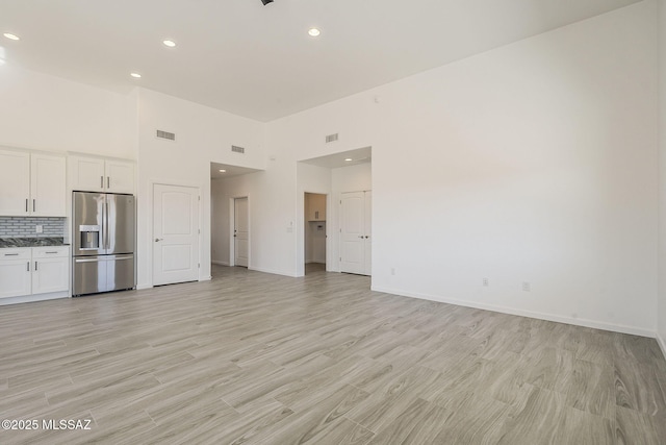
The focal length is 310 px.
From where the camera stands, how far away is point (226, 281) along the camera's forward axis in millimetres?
6812

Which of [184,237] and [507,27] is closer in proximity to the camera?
[507,27]

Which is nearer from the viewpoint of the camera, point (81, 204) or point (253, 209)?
point (81, 204)

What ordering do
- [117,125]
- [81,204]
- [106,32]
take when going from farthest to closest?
[117,125] > [81,204] > [106,32]

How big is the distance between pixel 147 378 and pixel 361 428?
1772 mm

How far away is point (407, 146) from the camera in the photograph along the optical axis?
17.9 ft

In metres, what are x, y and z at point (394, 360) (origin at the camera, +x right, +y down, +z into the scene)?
(0.57, 1.27, 2.87)

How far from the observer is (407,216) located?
5449mm

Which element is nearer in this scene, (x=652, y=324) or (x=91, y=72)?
(x=652, y=324)

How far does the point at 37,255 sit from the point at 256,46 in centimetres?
476

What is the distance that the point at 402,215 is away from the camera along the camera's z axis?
552 centimetres

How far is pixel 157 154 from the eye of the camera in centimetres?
618

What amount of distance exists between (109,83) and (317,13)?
4.51m

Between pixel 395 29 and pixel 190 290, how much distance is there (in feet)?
18.0

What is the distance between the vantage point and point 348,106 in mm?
6348

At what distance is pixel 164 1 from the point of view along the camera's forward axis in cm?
362

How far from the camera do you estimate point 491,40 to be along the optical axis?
4.32 m

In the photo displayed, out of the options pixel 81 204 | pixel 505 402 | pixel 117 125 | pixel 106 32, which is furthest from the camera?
pixel 117 125

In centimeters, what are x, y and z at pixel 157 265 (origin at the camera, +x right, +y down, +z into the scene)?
(-350, 85, 621)

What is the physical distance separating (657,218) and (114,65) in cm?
779

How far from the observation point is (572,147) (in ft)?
12.9

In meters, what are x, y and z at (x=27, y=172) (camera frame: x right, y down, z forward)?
(-4.98, -0.81, 5.07)

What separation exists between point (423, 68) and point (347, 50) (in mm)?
1392
